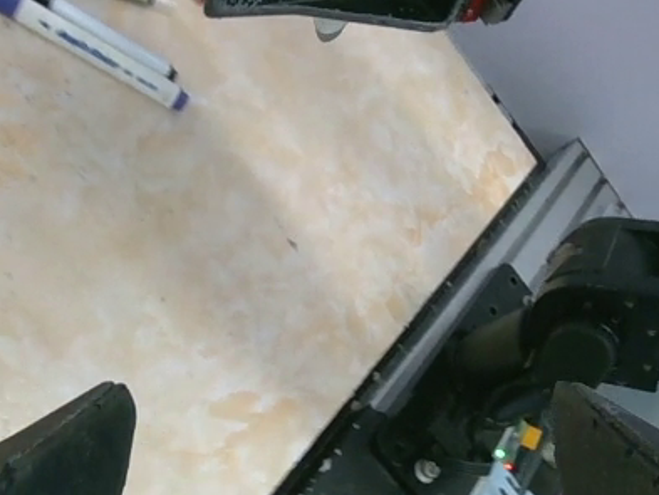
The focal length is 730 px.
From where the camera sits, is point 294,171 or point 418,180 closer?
point 294,171

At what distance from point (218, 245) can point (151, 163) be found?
2.16 inches

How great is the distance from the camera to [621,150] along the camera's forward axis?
0.663 metres

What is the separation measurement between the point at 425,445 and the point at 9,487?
0.339m

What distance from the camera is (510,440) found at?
46.6 cm

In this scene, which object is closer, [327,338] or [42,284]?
[42,284]

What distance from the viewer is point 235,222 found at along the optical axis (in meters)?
0.403

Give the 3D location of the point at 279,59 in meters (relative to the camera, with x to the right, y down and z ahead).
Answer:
(-0.032, -0.119, 0.477)

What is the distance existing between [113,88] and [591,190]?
0.446m

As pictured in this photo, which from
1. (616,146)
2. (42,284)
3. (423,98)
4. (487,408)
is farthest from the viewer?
(616,146)

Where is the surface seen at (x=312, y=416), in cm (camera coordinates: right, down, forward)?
(-0.9, 9.1, 38.1)

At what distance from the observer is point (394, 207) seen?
48.9cm

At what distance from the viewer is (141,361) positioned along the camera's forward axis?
13.23 inches

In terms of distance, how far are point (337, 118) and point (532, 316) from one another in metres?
0.196

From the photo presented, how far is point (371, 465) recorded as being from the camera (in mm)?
389

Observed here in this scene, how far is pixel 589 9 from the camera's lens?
2.037ft

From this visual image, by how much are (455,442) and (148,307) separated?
19.2cm

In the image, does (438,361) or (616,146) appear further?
(616,146)

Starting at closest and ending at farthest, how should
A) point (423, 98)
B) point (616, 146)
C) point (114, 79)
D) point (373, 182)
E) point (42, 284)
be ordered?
point (42, 284)
point (114, 79)
point (373, 182)
point (423, 98)
point (616, 146)

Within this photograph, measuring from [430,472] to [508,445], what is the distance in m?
0.090

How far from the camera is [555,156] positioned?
677mm

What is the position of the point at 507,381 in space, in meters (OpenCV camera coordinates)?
(0.101, 0.076, 0.406)

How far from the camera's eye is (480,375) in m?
0.418
